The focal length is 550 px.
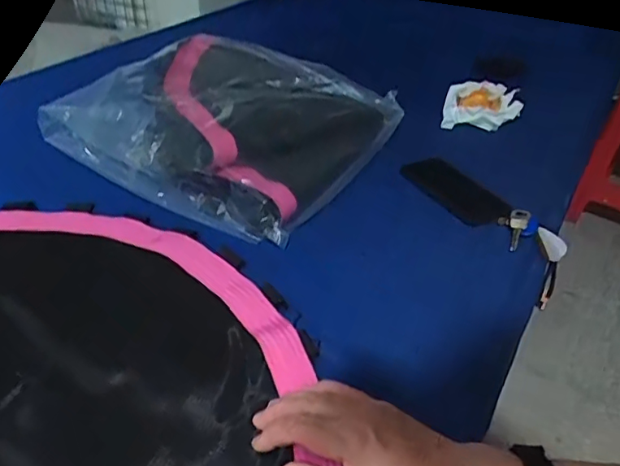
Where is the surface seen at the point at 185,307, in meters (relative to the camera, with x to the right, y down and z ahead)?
(-0.132, 0.079, 0.584)

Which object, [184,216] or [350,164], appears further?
[350,164]

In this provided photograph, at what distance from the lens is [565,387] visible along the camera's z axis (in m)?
1.350

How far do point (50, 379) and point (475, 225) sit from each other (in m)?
0.528

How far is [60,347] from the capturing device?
54.1cm

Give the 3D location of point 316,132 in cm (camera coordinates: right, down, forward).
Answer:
(0.9, -14.6, 80.1)

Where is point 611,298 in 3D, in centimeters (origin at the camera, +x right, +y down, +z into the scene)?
(85.0, 18.3, 155.1)

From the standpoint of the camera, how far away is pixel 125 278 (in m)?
0.613

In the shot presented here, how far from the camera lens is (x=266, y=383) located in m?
0.503

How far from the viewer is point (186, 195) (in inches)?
27.97

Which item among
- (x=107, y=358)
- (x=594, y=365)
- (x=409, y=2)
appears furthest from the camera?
(x=594, y=365)

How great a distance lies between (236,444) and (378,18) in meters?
0.779

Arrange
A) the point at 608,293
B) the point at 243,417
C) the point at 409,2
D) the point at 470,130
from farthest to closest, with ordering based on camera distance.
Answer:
the point at 608,293
the point at 470,130
the point at 409,2
the point at 243,417

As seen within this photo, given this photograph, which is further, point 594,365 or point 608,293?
point 608,293

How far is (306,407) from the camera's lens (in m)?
0.438

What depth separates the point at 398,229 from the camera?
76.3 centimetres

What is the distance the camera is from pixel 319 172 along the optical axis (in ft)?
2.762

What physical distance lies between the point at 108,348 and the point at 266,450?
0.710 feet

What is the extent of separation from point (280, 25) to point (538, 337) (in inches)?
40.58

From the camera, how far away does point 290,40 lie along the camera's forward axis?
4.530ft

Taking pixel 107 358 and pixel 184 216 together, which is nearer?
pixel 107 358

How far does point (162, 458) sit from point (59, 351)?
171 millimetres

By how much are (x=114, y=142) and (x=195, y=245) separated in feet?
0.678
